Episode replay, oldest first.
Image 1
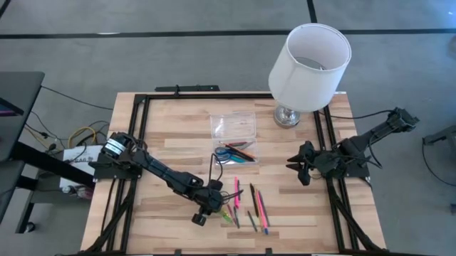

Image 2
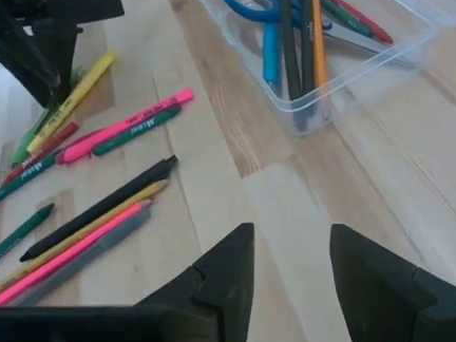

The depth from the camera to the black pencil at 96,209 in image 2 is 28.0 centimeters.
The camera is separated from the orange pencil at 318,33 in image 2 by 27.6 centimeters.
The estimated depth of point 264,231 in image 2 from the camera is 22.7 centimeters.
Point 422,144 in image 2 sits 21.8 centimeters from the camera.
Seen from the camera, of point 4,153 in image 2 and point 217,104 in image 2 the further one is point 4,153 in image 2.
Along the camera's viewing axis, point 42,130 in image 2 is 36.4 centimeters out.
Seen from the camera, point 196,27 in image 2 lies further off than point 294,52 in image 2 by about 8.8 centimeters.
